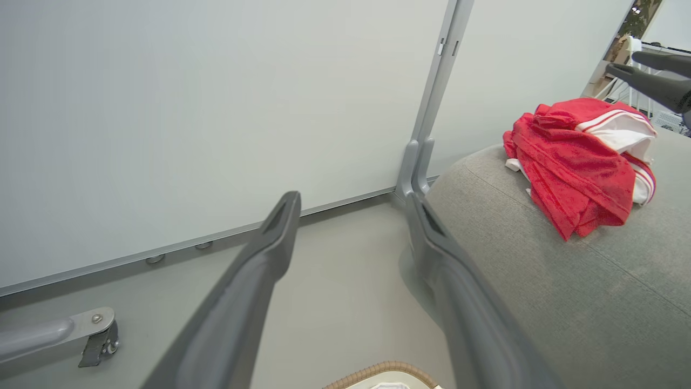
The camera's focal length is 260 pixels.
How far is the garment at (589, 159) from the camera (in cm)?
34.9
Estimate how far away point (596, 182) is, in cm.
32.5
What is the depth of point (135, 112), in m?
0.38
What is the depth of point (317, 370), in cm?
45.8
